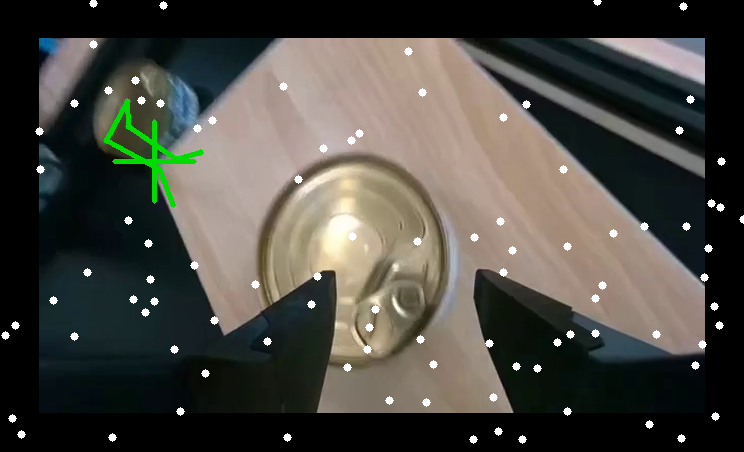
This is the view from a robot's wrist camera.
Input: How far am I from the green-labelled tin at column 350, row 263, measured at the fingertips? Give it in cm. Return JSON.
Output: {"estimate_cm": 3.5}
